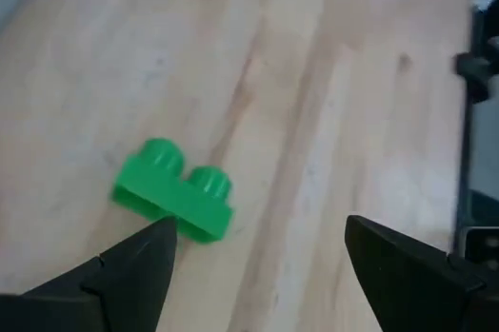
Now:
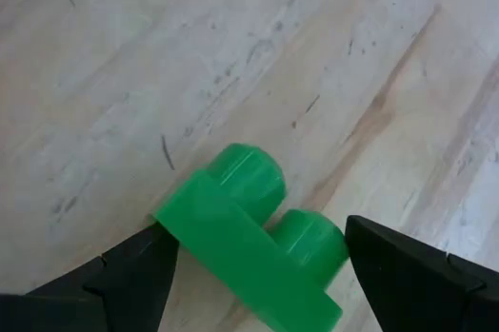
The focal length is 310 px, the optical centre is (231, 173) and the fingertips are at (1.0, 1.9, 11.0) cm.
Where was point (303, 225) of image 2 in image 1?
[210, 174]
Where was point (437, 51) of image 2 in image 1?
[270, 47]
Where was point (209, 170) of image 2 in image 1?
[139, 155]
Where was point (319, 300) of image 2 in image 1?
[222, 208]
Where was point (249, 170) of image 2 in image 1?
[169, 151]
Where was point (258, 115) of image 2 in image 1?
[161, 118]
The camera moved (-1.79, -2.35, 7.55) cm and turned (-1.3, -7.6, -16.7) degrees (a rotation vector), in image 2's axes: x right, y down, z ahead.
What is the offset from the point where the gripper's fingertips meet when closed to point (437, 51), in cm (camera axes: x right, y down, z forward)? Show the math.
In image 1: (270, 47)
Lens distortion: small
Without the rotation = (270, 47) rotated by (1.3, 7.6, 16.7) degrees = (350, 58)
Disparity in x = 350 − 437 = -87 px
Pixels from centre = 350 − 231 = 119 px
Depth = (focal length × move right − pixels from centre × move ahead) / disparity = (310 × (-1.79) − 119 × 7.55) / (-87) = (-554.9 − 898.45) / (-87) = -1453.35 / (-87) = 16.7 cm
Right of the camera ≈ 11.3 cm
Down from the camera ≈ -6.6 cm
Offset = (right, down, depth) − fingertips = (11.3, -6.6, 16.7) − (1.0, 1.9, 11.0) = (10.3, -8.5, 5.7) cm
Would the fingertips close on that exact spot? no
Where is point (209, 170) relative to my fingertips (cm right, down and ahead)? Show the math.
In image 1: (139, 155)
Lens distortion: small
Without the rotation = (139, 155) rotated by (1.3, 7.6, 16.7) degrees = (191, 129)
Disparity in y = 129 − 170 = -41 px
Pixels from centre = 129 − 173 = -44 px
Depth = (focal length × move down − pixels from centre × move ahead) / disparity = (310 × (-2.35) − (-44) × 7.55) / (-41) = (-728.5 − (-332.2)) / (-41) = -396.3 / (-41) = 9.7 cm
Right of the camera = (x − centre x) × depth / focal length = (209 − 231) × 9.7 / 310 = -0.7 cm
Down from the camera = (y − centre y) × depth / focal length = (170 − 173) × 9.7 / 310 = -0.1 cm
Offset = (right, down, depth) − fingertips = (-0.7, -0.1, 9.7) − (1.0, 1.9, 11.0) = (-1.7, -2.0, -1.3) cm
Would the fingertips close on that exact spot? no
